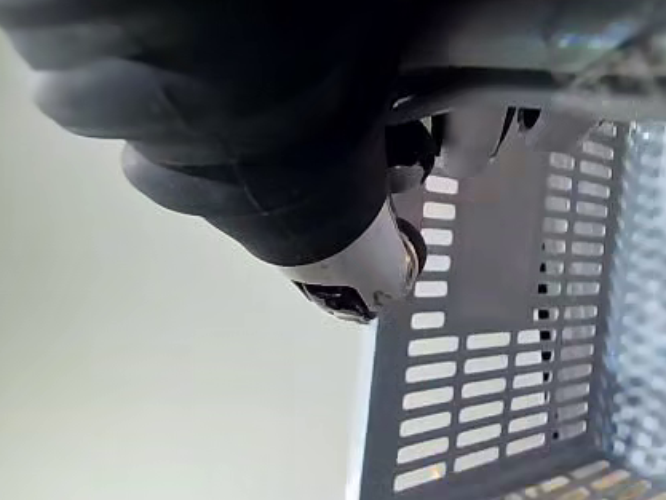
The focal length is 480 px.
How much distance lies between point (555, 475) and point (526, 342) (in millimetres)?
78

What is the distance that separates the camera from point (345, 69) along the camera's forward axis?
2.42 inches

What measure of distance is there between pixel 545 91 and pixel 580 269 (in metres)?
0.268

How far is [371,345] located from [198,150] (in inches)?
7.65

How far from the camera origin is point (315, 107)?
6.3 centimetres

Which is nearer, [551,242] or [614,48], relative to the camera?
[614,48]

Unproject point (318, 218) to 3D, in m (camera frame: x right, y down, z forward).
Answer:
(-0.002, -0.006, 0.084)

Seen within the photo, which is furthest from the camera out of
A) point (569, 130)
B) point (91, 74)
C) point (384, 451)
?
point (384, 451)

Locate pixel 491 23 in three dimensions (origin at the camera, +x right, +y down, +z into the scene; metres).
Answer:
(0.023, -0.033, 0.067)

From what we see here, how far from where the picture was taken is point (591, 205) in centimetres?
30.2

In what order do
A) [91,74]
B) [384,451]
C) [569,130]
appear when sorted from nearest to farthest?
[91,74]
[569,130]
[384,451]

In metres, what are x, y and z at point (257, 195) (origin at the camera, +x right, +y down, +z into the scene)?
(-0.012, -0.009, 0.077)

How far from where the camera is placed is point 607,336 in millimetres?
310

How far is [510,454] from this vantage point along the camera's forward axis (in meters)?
0.278

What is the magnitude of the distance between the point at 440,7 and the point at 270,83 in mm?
30

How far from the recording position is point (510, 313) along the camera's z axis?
282 mm

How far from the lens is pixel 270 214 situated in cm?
8.1

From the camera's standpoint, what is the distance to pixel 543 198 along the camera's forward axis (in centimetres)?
28.5

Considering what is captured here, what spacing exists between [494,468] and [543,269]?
0.404 ft

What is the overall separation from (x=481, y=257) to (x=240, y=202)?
216mm

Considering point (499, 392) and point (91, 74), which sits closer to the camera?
point (91, 74)

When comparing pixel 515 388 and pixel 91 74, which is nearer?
pixel 91 74

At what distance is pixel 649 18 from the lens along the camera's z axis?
57 millimetres
